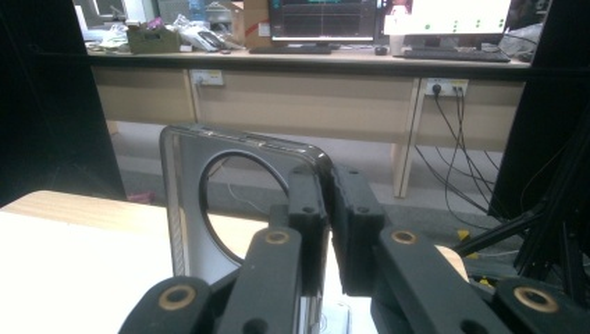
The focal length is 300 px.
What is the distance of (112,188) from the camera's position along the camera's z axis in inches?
58.49

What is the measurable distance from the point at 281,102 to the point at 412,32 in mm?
798

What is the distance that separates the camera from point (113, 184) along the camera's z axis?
4.853 ft

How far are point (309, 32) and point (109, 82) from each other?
1.234m

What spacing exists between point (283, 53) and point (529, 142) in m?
1.195

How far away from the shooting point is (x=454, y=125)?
1.448 m

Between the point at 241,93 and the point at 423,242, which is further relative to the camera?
the point at 241,93

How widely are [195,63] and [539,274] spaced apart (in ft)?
5.161

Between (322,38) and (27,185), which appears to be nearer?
(27,185)

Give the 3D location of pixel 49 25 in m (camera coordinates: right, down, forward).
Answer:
(-0.956, -0.552, 1.169)

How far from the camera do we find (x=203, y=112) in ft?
5.779

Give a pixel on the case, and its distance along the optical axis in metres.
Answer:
[188, 209], 0.168 metres

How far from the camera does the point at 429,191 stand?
5.873ft

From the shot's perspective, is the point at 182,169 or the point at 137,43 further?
the point at 137,43

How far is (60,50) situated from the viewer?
47.53 inches

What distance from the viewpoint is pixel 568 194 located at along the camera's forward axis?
3.296 feet

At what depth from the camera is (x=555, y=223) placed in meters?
1.052

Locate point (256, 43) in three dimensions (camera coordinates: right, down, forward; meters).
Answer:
(-0.227, -0.731, 1.783)
